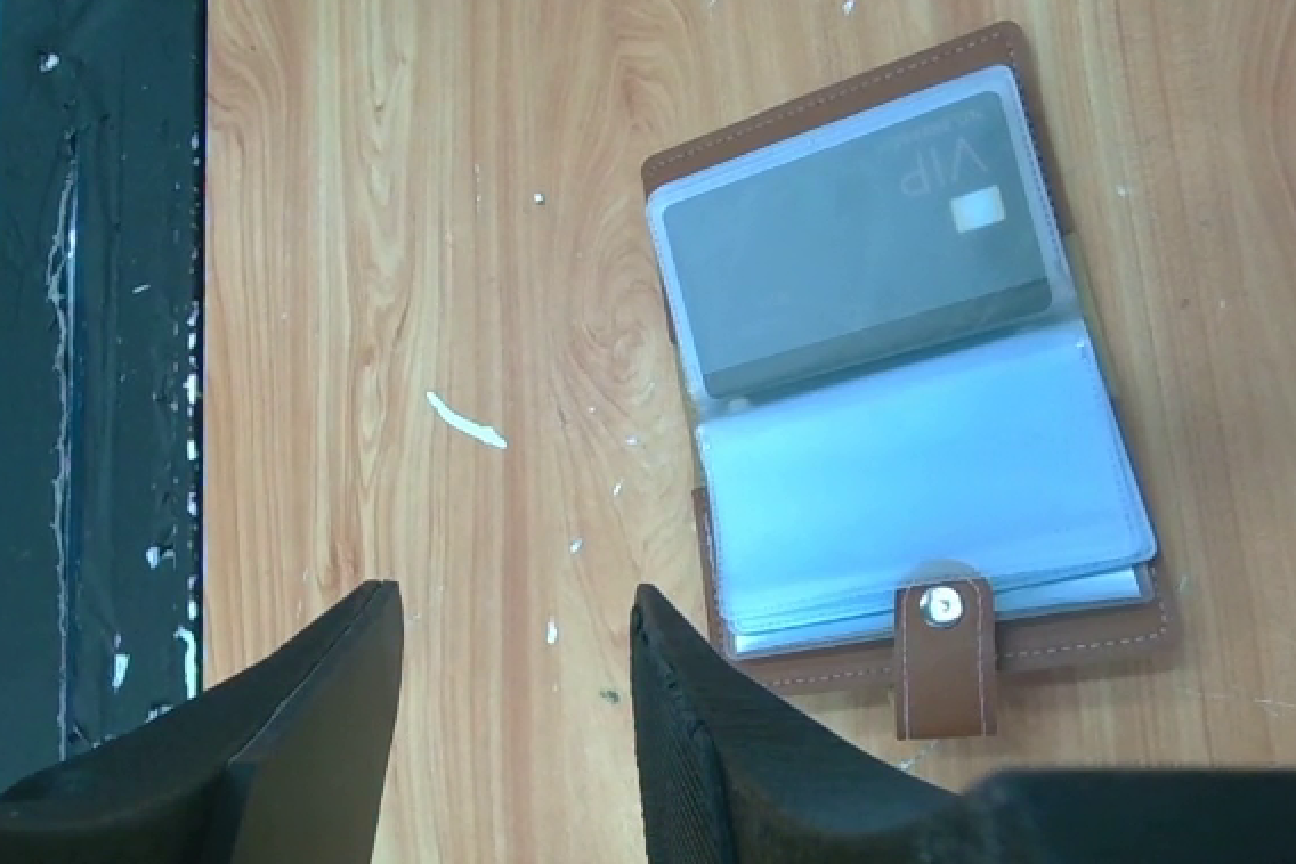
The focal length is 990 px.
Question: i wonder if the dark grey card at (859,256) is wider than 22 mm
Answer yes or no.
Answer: yes

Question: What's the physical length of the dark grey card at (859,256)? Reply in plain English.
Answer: That's around 85 mm.

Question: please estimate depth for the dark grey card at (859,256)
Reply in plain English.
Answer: I'd estimate 244 mm.

